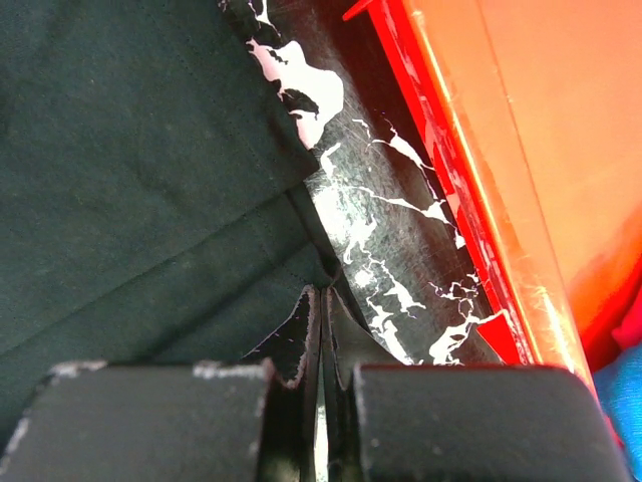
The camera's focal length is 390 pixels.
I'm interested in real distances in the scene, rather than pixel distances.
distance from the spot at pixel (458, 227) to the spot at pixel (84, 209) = 15.7 centimeters.
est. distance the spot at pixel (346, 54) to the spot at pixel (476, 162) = 8.4 centimeters.
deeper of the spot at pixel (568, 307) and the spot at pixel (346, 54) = The spot at pixel (346, 54).
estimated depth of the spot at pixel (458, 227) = 17.5 centimeters.
